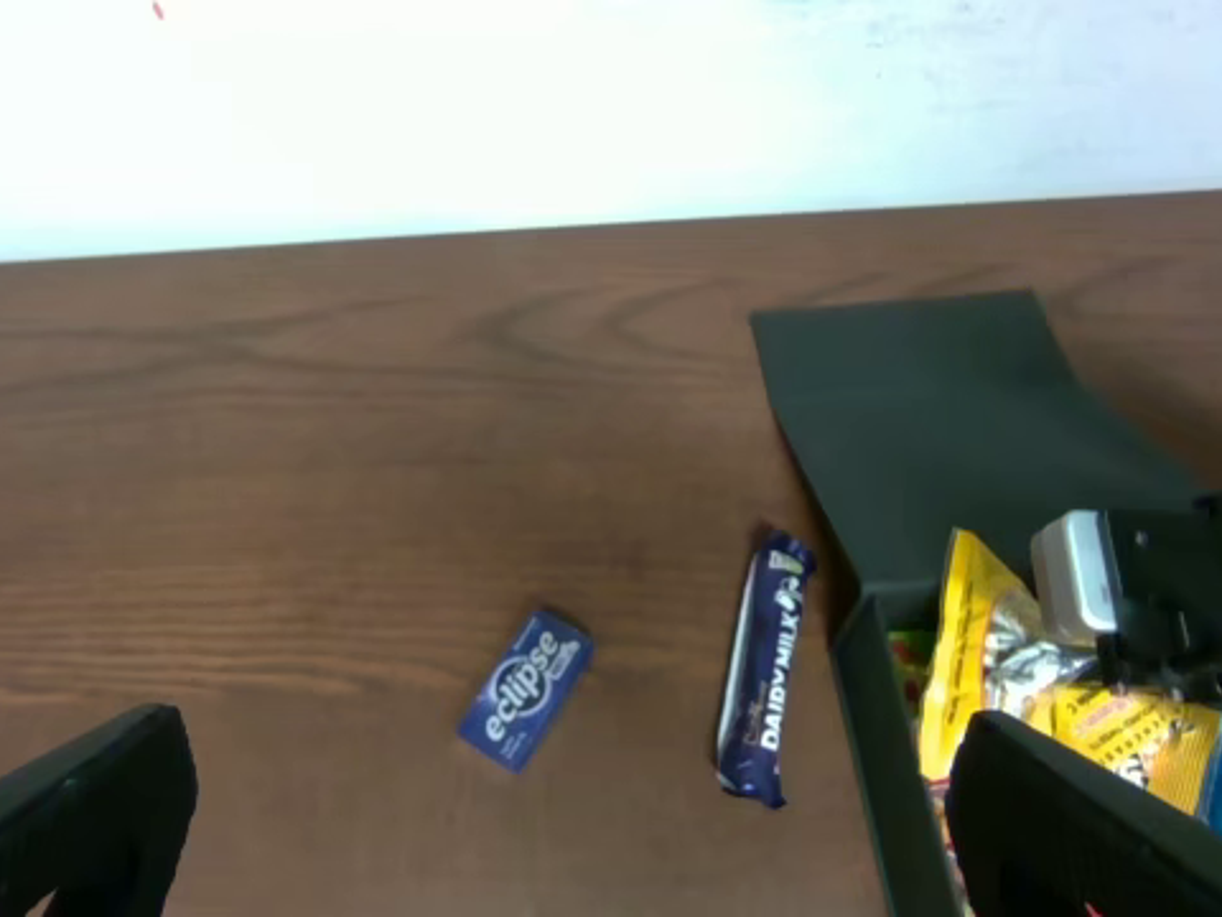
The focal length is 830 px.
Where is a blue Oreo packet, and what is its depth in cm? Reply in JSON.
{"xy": [533, 683], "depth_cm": 43.2}
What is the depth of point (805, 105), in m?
0.588
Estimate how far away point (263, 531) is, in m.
0.514
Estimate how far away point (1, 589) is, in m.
0.503
